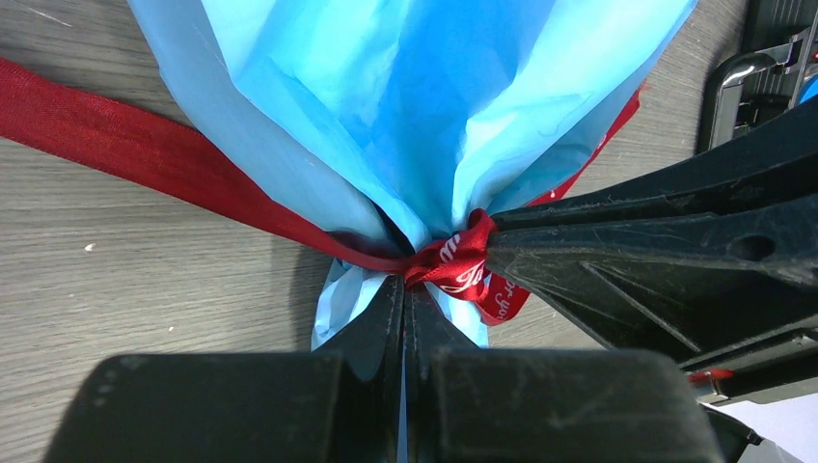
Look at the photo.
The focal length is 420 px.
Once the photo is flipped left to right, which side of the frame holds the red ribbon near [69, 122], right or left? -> right
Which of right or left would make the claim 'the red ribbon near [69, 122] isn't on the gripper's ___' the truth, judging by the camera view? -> right
